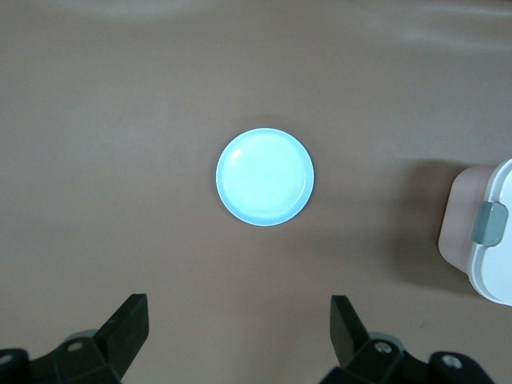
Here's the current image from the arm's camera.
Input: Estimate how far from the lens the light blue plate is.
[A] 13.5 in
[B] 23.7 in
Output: [B] 23.7 in
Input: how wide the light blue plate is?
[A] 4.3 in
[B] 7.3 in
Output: [B] 7.3 in
